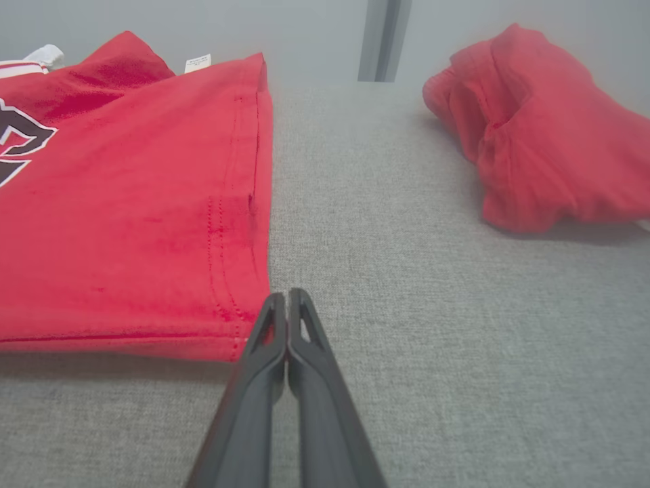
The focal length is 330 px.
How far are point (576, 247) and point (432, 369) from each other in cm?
11.4

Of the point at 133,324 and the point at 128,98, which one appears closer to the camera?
the point at 133,324

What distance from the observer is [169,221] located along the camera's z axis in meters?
0.15

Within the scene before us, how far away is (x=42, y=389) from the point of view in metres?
0.10

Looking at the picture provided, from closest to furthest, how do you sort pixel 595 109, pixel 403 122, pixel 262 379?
pixel 262 379 → pixel 595 109 → pixel 403 122

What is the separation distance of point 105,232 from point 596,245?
24.4 centimetres

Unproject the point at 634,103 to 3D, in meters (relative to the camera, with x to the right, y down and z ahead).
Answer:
(0.556, -0.252, 0.667)

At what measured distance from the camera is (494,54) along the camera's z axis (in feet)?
0.72

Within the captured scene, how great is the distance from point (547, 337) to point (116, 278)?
178mm

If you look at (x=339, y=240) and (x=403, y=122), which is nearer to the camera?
(x=339, y=240)

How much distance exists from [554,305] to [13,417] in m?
0.22

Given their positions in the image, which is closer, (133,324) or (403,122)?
(133,324)

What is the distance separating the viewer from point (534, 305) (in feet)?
0.51

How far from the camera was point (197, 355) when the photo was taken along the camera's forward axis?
108mm

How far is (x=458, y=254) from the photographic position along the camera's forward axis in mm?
170

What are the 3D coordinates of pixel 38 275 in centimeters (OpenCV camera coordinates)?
(-11.9, 1.3, 12.3)

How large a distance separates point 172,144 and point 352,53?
49.2 cm

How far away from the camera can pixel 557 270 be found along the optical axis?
0.560ft

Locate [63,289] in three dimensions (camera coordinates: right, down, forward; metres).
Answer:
(-0.105, 0.018, 0.120)

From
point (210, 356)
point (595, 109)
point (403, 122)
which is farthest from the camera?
point (403, 122)

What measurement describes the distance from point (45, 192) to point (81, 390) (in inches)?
4.53

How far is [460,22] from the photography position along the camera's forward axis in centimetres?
57.6

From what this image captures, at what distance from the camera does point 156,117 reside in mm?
212
